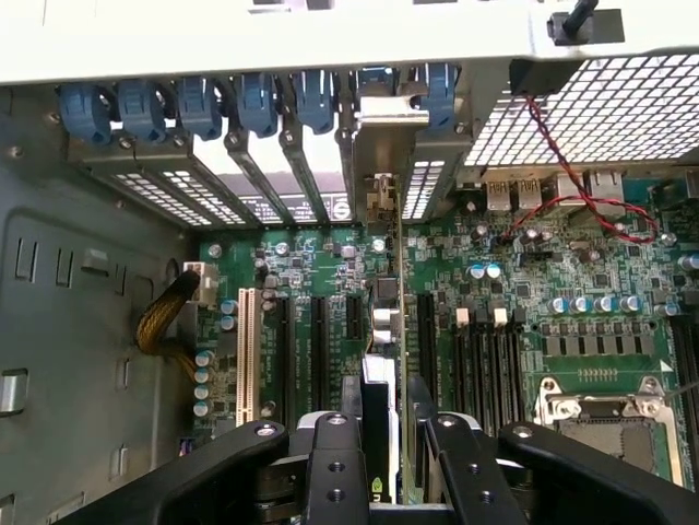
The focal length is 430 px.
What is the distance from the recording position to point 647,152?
8.32 inches

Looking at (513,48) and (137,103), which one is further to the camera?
(137,103)

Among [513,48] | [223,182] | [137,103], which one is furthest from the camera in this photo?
[223,182]

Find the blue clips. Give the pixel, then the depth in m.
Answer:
(197, 104), 0.144 m

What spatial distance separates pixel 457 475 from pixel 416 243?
18.4cm

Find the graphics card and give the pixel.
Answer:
[383, 317]

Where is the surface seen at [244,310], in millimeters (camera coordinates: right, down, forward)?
(-59, 24, 243)

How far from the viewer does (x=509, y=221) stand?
0.255 metres

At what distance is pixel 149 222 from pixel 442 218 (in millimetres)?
164

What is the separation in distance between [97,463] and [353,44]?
18.6 centimetres

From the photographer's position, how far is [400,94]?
0.460 feet

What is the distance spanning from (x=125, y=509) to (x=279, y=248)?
0.194 metres

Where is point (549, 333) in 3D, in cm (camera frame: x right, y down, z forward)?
(11.5, 3.7, 24.4)

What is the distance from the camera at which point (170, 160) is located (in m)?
0.159

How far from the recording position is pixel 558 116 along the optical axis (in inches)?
6.83

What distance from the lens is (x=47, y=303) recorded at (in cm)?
15.0

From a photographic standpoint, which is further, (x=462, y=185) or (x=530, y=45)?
(x=462, y=185)

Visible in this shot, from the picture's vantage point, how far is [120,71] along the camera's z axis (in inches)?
4.61

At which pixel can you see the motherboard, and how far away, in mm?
[546,273], 250 mm

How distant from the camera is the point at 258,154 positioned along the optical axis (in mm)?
162
